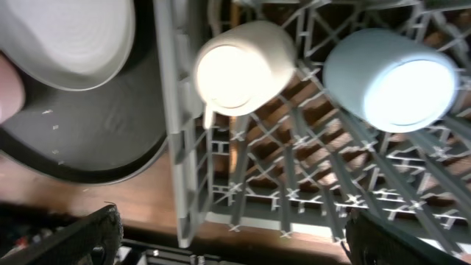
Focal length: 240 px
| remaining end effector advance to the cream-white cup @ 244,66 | 4 inches |
